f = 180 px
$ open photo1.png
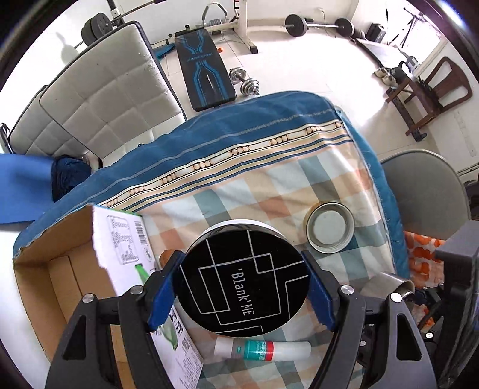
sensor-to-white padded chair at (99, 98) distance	362 millimeters
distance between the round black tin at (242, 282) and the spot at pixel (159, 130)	650 millimeters
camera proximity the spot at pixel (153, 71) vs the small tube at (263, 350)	the small tube at (263, 350)
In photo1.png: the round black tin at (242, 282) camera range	82 millimeters
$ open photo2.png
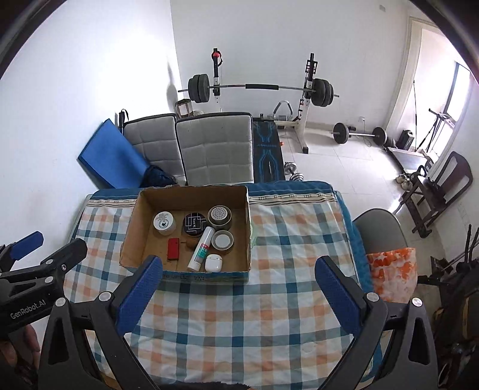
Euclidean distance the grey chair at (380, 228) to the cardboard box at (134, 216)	751 millimeters
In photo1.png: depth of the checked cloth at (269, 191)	217 millimeters
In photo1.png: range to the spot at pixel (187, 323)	207 millimeters
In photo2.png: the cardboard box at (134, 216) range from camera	467 millimeters
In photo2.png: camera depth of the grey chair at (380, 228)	457 millimeters
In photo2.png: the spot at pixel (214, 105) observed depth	1892 millimeters
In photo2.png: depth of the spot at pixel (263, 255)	492 millimeters
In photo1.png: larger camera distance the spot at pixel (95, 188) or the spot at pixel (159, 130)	the spot at pixel (159, 130)
